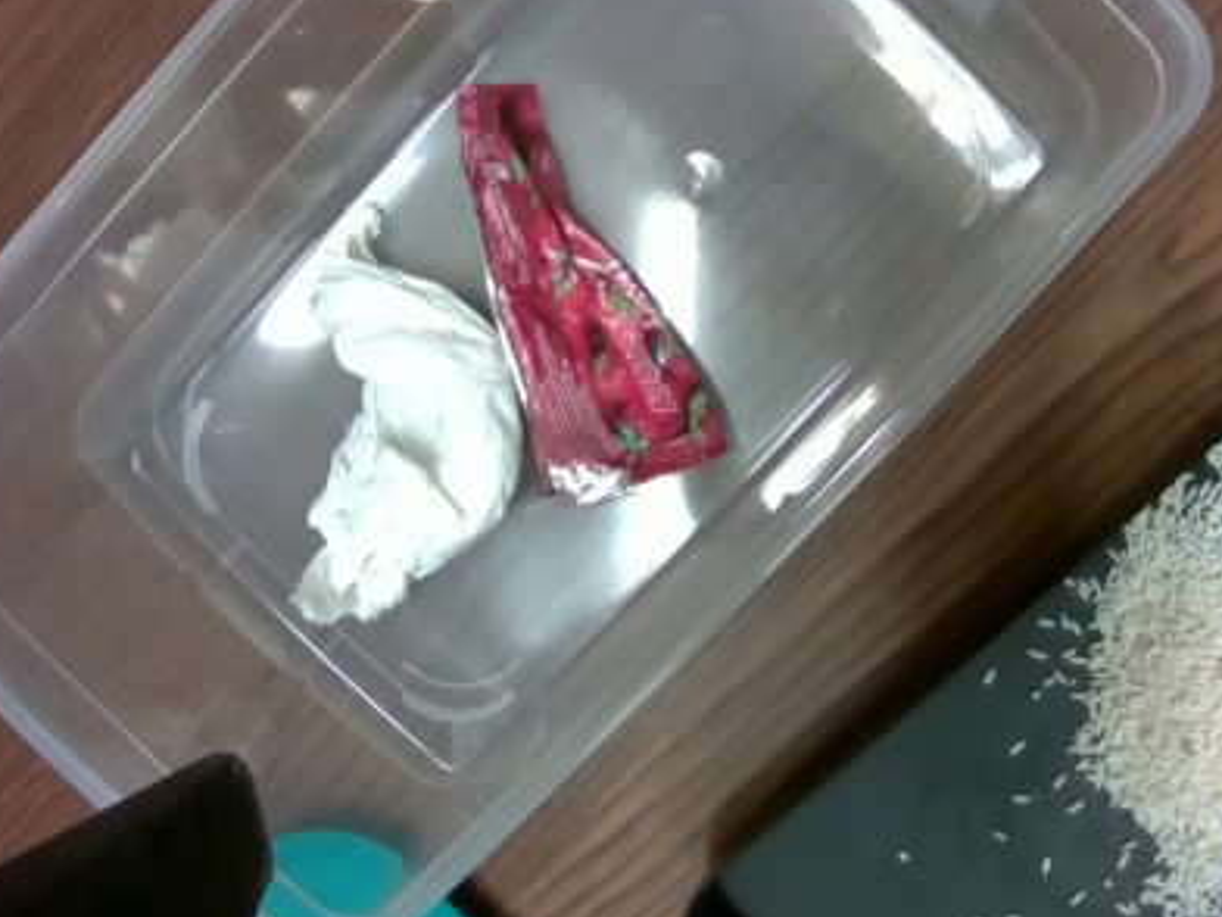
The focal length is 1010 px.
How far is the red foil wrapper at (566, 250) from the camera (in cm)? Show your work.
Physical span ≈ 12.9 cm
Edges: (512, 85), (643, 479)
Span in pixels = sqrt((643 - 512)^2 + (479 - 85)^2) = 415 px
Distance from the camera = focal length * physical span / span in pixels = 1010 * 12.9 / 415 = 31.4 cm
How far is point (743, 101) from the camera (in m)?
0.33
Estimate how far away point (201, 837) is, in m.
0.09
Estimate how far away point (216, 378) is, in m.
0.34
